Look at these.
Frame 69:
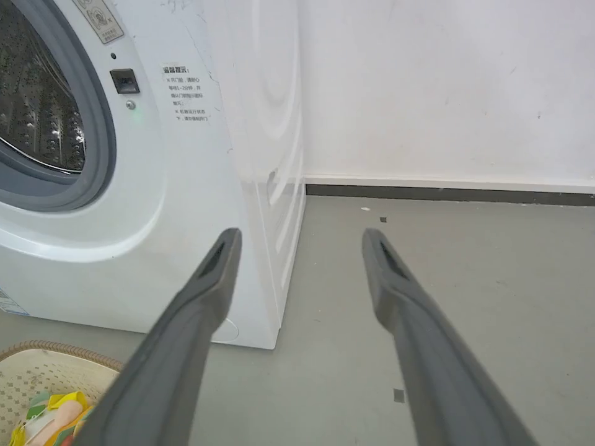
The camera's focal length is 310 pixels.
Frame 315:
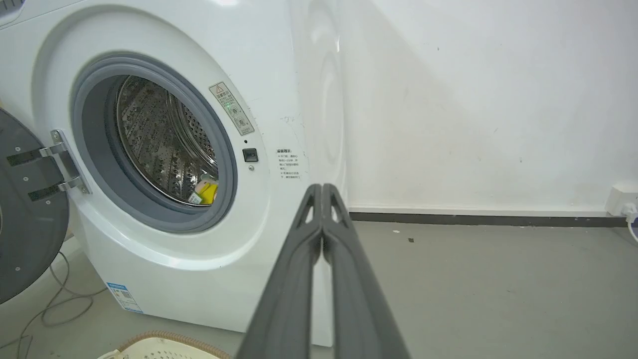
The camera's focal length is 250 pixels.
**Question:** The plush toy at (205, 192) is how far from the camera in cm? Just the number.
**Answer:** 64.2

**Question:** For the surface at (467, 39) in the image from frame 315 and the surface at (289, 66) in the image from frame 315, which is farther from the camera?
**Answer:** surface at (467, 39) in the image from frame 315

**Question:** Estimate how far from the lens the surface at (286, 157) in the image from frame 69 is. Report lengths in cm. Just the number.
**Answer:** 57.1

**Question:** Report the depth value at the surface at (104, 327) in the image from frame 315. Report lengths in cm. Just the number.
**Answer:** 67.3

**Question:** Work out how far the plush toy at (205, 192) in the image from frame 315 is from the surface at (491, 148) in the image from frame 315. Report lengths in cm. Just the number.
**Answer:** 87.5

